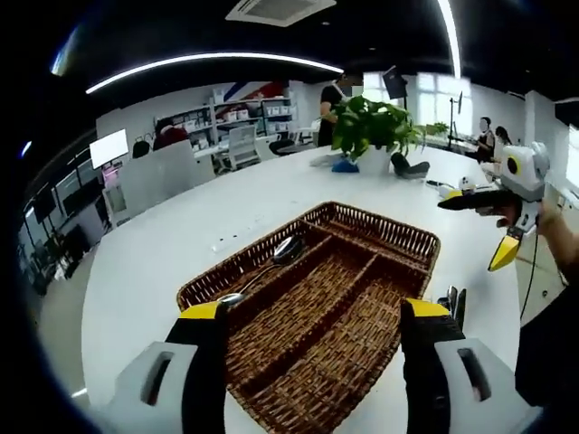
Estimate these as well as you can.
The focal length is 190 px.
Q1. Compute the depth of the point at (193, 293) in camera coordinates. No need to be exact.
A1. 23 cm

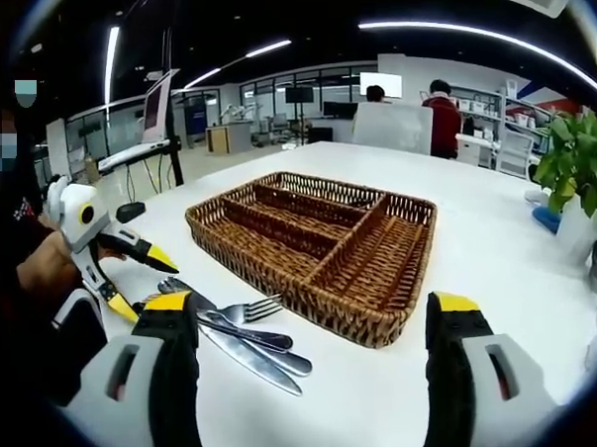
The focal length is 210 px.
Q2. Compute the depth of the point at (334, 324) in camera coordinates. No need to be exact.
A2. 18 cm

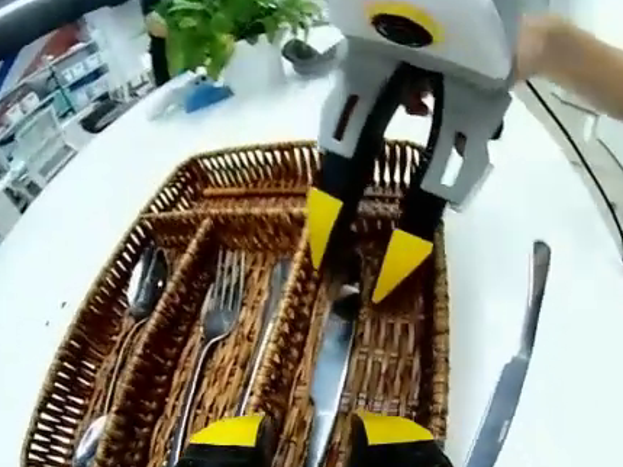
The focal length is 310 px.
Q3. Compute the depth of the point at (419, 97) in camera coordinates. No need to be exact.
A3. 17 cm

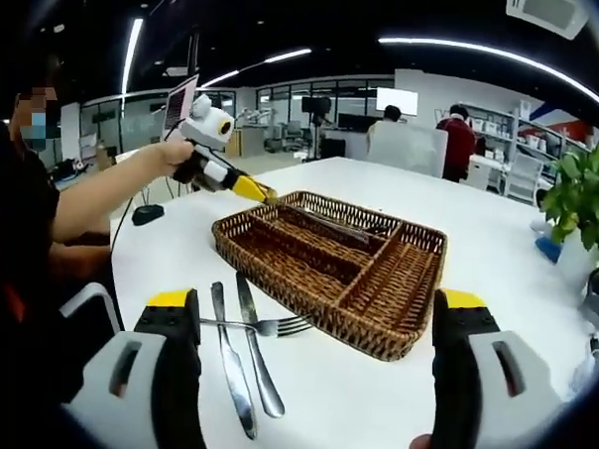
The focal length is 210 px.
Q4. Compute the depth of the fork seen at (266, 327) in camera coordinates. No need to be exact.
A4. 23 cm

